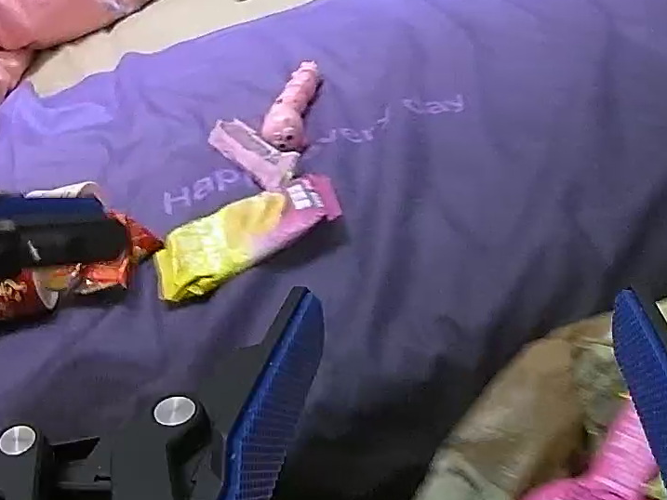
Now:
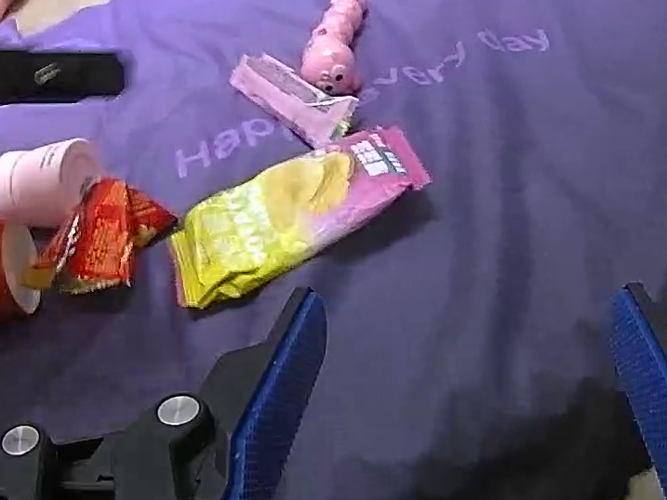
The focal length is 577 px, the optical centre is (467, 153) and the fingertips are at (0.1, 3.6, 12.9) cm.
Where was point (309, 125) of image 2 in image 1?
[264, 174]
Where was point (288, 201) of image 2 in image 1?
[239, 227]
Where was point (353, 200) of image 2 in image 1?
[283, 226]
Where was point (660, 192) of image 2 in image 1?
[523, 221]
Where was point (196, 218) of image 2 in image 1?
[174, 239]
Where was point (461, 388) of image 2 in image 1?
[344, 358]
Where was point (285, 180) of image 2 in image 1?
[238, 213]
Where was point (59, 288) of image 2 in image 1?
[72, 289]
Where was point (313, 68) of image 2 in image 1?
[269, 130]
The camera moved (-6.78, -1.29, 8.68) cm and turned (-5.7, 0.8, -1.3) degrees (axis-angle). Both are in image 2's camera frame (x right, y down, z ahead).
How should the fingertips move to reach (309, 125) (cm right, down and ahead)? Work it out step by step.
Match in image 1: (264, 174)
Lens distortion: too large to triangulate
Depth by eye ≈ 33.1 cm
Right of the camera ≈ -9.4 cm
Down from the camera ≈ -1.7 cm
From the fingertips = (right, down, depth) - fingertips = (-9.4, -1.7, 33.1) - (0.1, 3.6, 12.9) = (-9.5, -5.3, 20.2) cm
Between the fingers? no
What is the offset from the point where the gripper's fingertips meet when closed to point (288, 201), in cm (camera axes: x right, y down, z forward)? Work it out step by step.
Match in image 1: (239, 227)
Lens distortion: too large to triangulate
Depth by eye ≈ 26.3 cm
Right of the camera ≈ -8.5 cm
Down from the camera ≈ 2.3 cm
From the fingertips = (right, down, depth) - fingertips = (-8.5, 2.3, 26.3) - (0.1, 3.6, 12.9) = (-8.6, -1.3, 13.4) cm
Between the fingers? no
